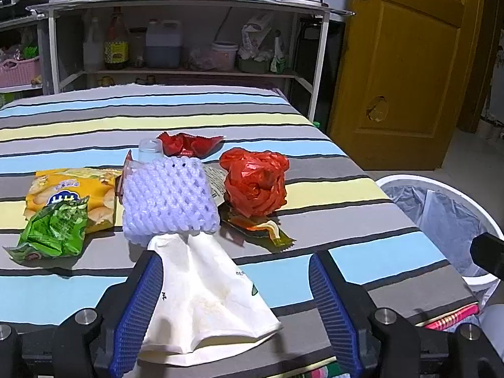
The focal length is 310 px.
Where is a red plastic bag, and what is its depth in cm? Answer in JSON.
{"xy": [254, 189], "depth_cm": 22.4}
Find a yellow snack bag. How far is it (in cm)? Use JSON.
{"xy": [67, 191], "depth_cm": 25.7}
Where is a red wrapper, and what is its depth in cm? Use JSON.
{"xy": [189, 142], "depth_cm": 36.0}
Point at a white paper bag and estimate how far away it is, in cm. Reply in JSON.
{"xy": [209, 301], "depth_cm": 18.0}
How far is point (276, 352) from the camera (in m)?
0.163
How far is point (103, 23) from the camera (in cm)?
113.2
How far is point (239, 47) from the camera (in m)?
1.303
